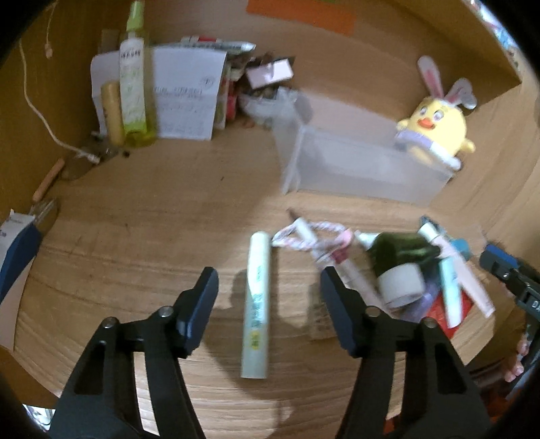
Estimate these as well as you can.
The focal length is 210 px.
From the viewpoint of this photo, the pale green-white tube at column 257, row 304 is 12 centimeters away.
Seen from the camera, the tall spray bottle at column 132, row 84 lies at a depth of 18 centimeters.
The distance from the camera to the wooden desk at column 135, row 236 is 15 centimeters.
